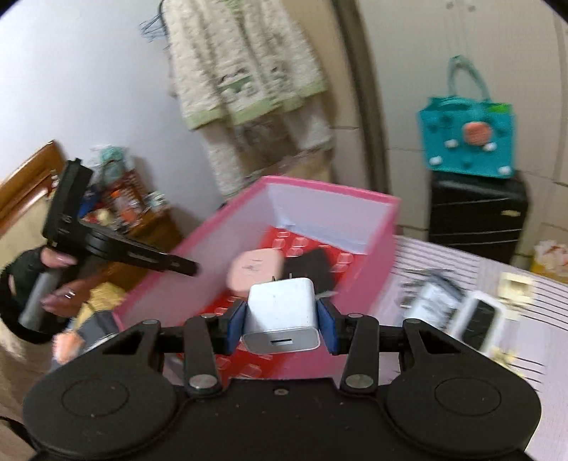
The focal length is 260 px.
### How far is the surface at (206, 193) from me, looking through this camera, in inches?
61.9

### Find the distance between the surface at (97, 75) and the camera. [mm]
875

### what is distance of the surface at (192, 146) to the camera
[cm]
140.8

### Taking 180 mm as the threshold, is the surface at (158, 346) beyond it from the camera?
no

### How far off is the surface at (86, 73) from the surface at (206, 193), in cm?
104.9

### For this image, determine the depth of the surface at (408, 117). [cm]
78.9

